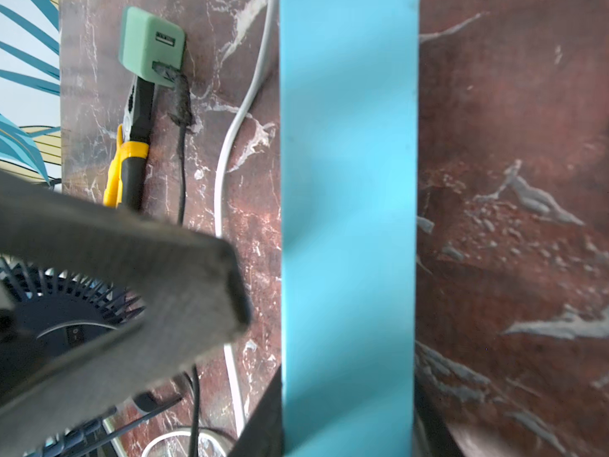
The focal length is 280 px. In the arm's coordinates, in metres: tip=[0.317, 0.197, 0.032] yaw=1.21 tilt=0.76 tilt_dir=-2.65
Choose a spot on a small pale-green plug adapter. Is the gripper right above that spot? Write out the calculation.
Small pale-green plug adapter: at (152, 46)
Where the gripper would land: (346, 375)
Gap right in the image ~ -0.165 m
Gap up in the image ~ 0.158 m
Image right, in the arm's axes = (cos(yaw), sin(yaw)) = (cos(1.21), sin(1.21)) = (0.353, 0.936)
Image up, in the arm's axes = (-sin(yaw), cos(yaw)) = (-0.936, 0.353)
Move = gap right * image right + gap up * image up = -0.165 * (0.353, 0.936) + 0.158 * (-0.936, 0.353) = (-0.206, -0.099) m
New position = tip + move = (0.317, 0.197) + (-0.206, -0.099) = (0.111, 0.098) m
Length of the move = sqrt((-0.206)**2 + (-0.099)**2) = 0.229 m
Lined up (within 0.02 m)? 0.229 >= 0.02, so no
